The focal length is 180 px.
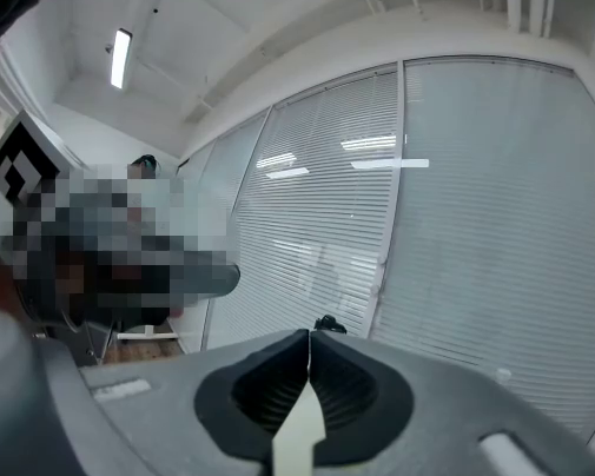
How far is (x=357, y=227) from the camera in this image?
704 millimetres

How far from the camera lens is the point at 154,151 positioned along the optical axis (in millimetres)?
3254

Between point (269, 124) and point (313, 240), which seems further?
point (269, 124)

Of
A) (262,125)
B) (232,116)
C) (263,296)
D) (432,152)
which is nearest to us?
(432,152)

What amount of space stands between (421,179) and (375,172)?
7.82 inches

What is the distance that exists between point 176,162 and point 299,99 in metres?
3.817

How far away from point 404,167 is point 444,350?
688mm

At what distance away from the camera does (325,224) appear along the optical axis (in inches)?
31.70

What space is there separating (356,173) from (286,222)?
43.3 cm

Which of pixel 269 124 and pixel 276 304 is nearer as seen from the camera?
pixel 276 304

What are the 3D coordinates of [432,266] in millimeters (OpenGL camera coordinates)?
(450, -95, -500)

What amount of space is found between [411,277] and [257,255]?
2.639 feet

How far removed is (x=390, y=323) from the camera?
1.745 feet

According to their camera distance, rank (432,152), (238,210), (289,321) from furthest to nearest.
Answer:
(238,210)
(289,321)
(432,152)

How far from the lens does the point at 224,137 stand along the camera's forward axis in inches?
81.92

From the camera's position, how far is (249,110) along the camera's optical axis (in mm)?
1799

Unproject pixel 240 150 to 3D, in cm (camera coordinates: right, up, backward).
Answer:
(-55.4, 85.7, -160.3)

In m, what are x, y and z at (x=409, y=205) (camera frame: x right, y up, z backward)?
(0.420, 0.124, -0.597)

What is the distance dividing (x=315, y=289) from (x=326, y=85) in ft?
4.712

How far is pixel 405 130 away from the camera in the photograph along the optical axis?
0.666 metres

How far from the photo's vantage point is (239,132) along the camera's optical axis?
179.6cm

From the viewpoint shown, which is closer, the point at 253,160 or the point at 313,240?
the point at 313,240

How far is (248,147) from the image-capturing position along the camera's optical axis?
1.528 m
